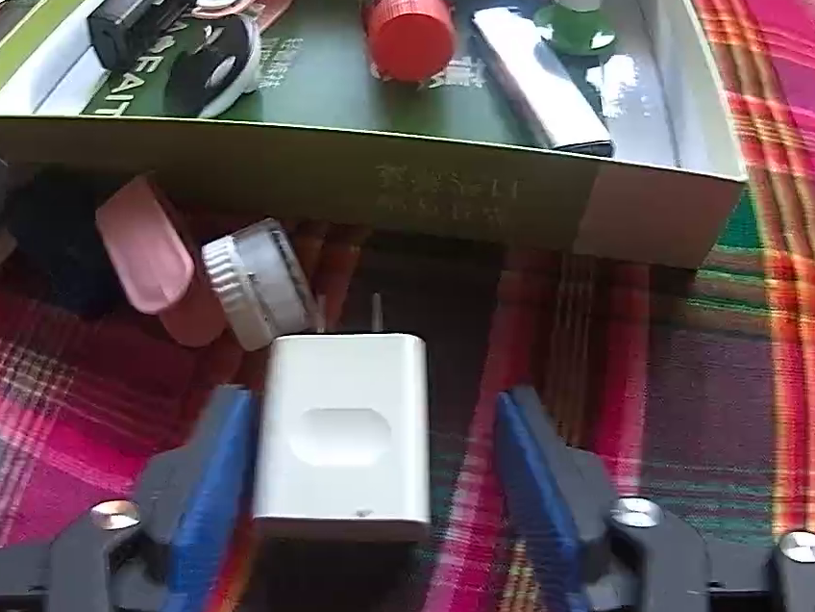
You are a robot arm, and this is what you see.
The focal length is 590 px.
Along the camera's viewing axis, the white plastic wall charger @ x=342, y=422 is 10.8 centimetres out.
The breadth of the white plastic wall charger @ x=342, y=422 is about 3.2 centimetres.
Relative to the camera, the green box @ x=369, y=154 sits at a depth of 13.4 centimetres.
As the crow flies, the green box @ x=369, y=154 to the white plastic wall charger @ x=342, y=422 is 6.1 centimetres.
